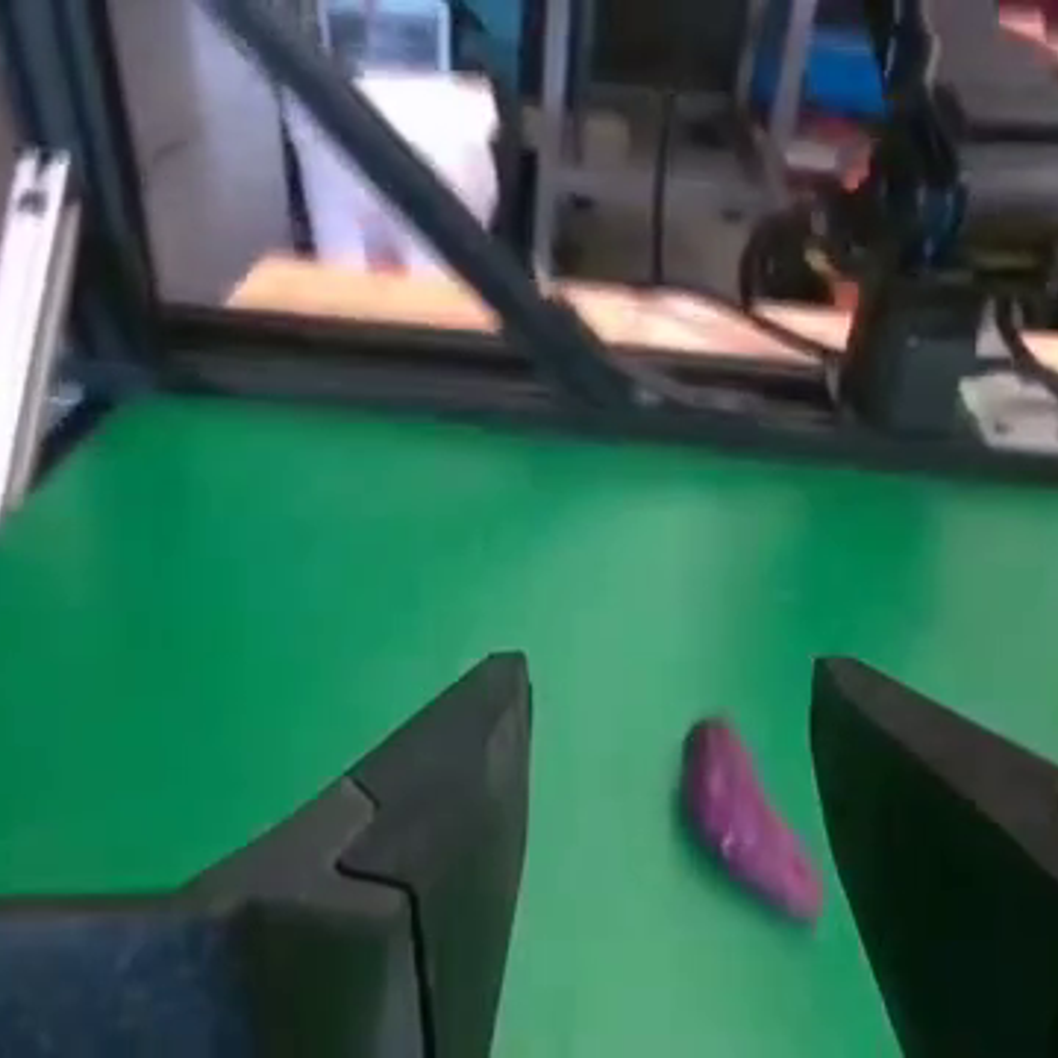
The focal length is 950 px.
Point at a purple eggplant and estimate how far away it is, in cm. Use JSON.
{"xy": [736, 821], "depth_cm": 25.2}
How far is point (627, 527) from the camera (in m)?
0.376
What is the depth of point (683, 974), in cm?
22.9
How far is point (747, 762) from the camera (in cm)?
26.4
